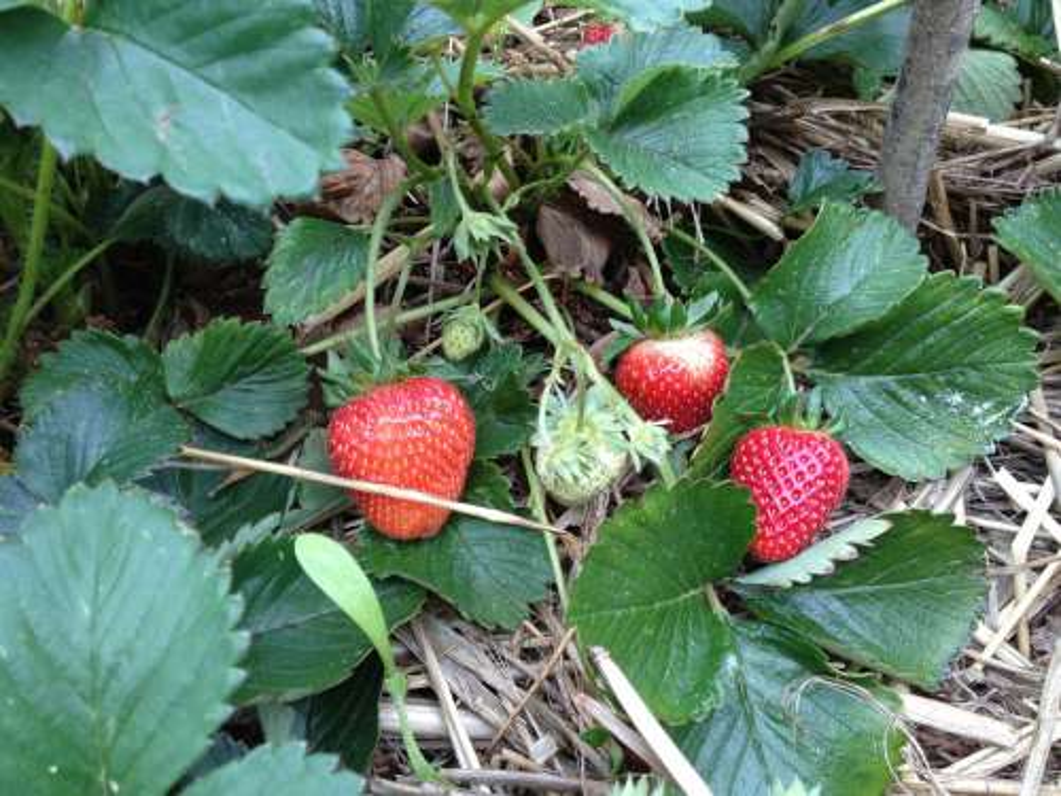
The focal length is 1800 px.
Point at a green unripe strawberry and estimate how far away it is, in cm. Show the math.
Location: (580, 446)
Opposite edges: (574, 504), (590, 389)
Apparent size = sqrt((590 - 574)**2 + (504 - 389)**2) = 116 px
Real size ~ 2.8 cm
Distance = focal length * real size / apparent size = 1800 * 2.8 / 116 = 43.4 cm
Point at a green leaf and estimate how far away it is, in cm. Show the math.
Location: (892, 599)
Opposite edges: (762, 616), (983, 578)
Apparent size = sqrt((983 - 762)**2 + (616 - 578)**2) = 224 px
Real size ~ 5.3 cm
Distance = focal length * real size / apparent size = 1800 * 5.3 / 224 = 42.6 cm
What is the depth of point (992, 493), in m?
0.483
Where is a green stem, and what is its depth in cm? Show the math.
Location: (374, 257)
Opposite edges: (376, 359), (402, 183)
Apparent size = sqrt((402 - 376)**2 + (359 - 183)**2) = 178 px
Real size ~ 4.5 cm
Distance = focal length * real size / apparent size = 1800 * 4.5 / 178 = 45.5 cm
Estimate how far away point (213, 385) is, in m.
0.458
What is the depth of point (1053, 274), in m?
0.489
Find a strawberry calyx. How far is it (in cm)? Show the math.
Location: (663, 321)
Opposite edges: (610, 344), (720, 302)
Apparent size = sqrt((720 - 610)**2 + (344 - 302)**2) = 118 px
Real size ~ 3.0 cm
Distance = focal length * real size / apparent size = 1800 * 3.0 / 118 = 45.8 cm
